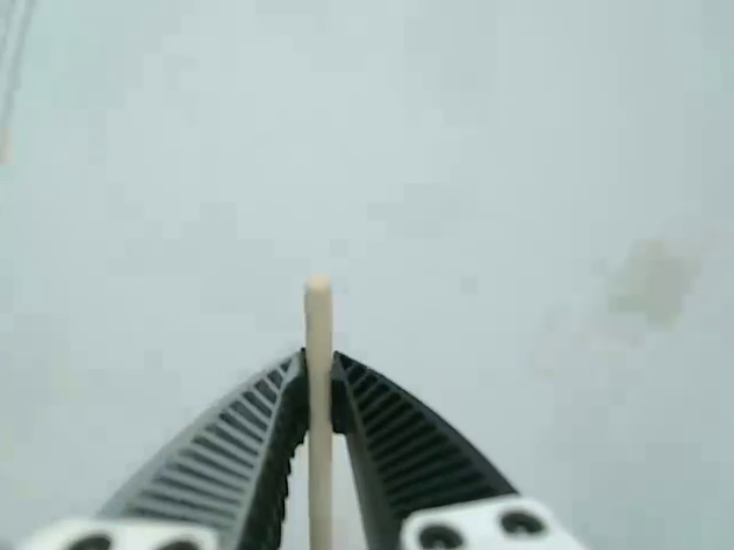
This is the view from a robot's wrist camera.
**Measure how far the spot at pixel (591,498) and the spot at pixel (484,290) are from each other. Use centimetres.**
Best guess: 21.6 centimetres.

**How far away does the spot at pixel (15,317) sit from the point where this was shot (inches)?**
I'd estimate 17.8 inches.

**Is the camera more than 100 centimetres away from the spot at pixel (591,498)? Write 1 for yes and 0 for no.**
0

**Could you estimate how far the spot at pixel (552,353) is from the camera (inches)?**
It's roughly 18.2 inches from the lens.

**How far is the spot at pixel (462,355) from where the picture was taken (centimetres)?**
Somewhere near 46.6 centimetres.

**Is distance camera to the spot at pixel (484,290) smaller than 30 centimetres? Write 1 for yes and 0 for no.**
0

